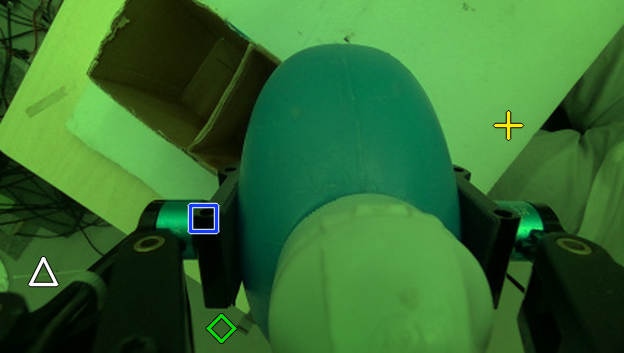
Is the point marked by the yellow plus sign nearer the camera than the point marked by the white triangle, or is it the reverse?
The point marked by the yellow plus sign, it seems.
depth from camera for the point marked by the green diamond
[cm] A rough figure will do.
It's 111 centimetres away.
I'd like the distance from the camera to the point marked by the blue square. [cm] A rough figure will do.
About 8 centimetres.
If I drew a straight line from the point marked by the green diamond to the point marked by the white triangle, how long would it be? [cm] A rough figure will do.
77 centimetres
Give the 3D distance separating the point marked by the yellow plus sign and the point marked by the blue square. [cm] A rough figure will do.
It's about 42 centimetres.
